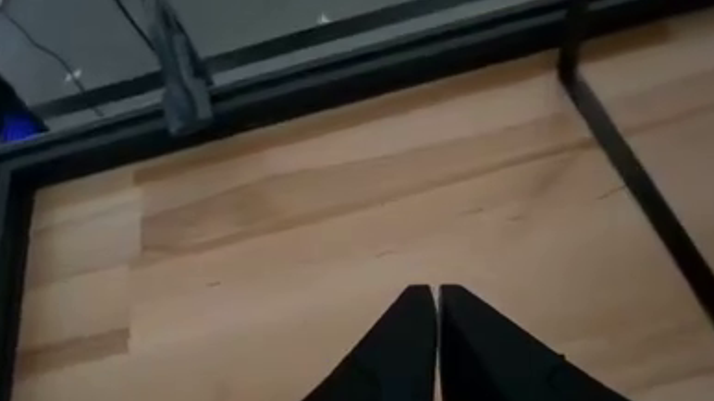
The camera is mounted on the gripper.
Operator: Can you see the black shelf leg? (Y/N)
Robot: Y.
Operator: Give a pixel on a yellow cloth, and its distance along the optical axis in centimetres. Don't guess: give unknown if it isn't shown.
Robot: unknown
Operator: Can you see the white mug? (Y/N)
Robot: N.
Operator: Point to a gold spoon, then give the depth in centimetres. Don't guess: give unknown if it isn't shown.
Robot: unknown
